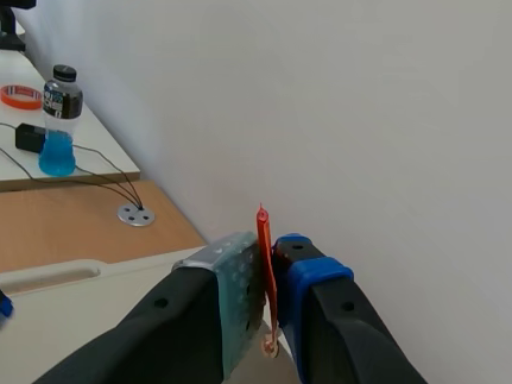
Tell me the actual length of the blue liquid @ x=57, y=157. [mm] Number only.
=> 91
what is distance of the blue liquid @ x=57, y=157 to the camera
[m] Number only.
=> 0.959
